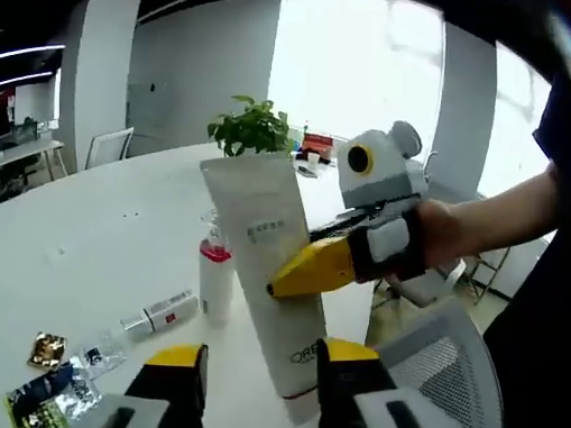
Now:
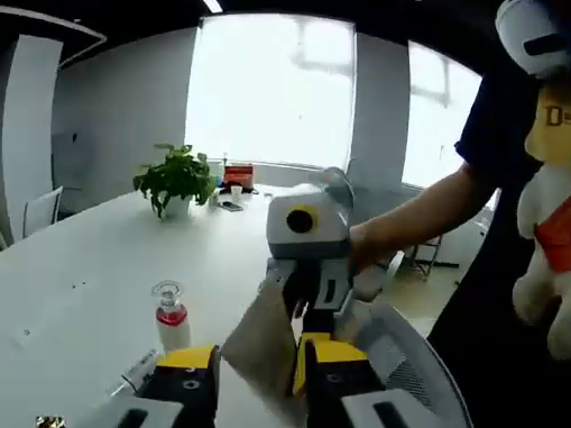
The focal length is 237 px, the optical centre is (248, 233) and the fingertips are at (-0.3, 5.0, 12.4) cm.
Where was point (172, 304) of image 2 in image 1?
[219, 238]
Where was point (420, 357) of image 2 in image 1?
[472, 358]
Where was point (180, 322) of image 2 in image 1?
[224, 259]
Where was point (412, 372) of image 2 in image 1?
[460, 372]
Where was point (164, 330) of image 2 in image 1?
[205, 266]
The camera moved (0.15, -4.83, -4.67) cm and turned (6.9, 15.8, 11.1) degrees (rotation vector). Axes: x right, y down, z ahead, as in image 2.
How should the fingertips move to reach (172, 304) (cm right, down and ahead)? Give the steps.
Match in image 1: (219, 238)
Lens distortion: too large to triangulate
Depth by eye ≈ 29.7 cm
Right of the camera ≈ -10.2 cm
Down from the camera ≈ 9.5 cm
Offset = (right, down, depth) - fingertips = (-10.2, 9.5, 29.7) - (-0.3, 5.0, 12.4) = (-9.9, 4.5, 17.3) cm
Between the fingers? no
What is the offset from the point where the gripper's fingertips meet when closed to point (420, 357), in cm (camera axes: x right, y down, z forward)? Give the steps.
Match in image 1: (472, 358)
Lens distortion: too large to triangulate
Depth by eye ≈ 21.1 cm
Right of the camera ≈ 21.9 cm
Down from the camera ≈ 15.8 cm
Offset = (right, down, depth) - fingertips = (21.9, 15.8, 21.1) - (-0.3, 5.0, 12.4) = (22.2, 10.8, 8.7) cm
Between the fingers? no
